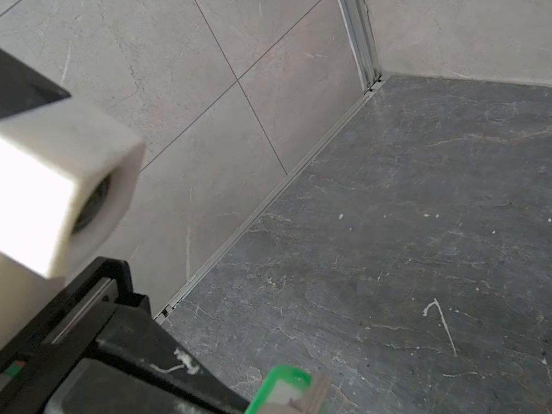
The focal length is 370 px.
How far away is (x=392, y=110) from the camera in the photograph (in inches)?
28.19

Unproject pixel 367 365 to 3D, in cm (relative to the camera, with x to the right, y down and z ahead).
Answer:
(10.7, 17.6, 42.0)

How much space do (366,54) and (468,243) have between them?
502 mm

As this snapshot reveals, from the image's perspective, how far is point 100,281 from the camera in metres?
0.16

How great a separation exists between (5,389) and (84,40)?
53.6cm

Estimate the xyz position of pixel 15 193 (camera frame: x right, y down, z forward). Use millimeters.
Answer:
(-51, -2, 72)

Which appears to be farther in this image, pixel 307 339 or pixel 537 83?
pixel 537 83

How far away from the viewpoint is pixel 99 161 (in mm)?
79

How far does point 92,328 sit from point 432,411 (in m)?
0.36

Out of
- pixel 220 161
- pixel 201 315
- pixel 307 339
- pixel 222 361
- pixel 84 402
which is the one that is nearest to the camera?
pixel 84 402

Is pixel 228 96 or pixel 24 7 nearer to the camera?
pixel 24 7

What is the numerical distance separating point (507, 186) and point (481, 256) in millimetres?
110

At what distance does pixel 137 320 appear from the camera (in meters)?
0.13

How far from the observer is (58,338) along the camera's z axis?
4.95 inches

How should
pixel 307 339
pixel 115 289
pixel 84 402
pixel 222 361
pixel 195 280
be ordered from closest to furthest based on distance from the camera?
pixel 84 402
pixel 115 289
pixel 307 339
pixel 222 361
pixel 195 280

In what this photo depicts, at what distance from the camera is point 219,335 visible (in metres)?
0.55

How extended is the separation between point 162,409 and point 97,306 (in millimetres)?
48

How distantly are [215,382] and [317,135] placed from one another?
74.3cm

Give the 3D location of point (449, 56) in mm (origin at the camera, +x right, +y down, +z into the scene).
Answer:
(314, -252, 701)

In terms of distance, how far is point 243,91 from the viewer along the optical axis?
698 mm

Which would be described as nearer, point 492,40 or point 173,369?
point 173,369

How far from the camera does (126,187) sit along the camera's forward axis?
96mm

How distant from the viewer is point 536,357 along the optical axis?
35.4 centimetres
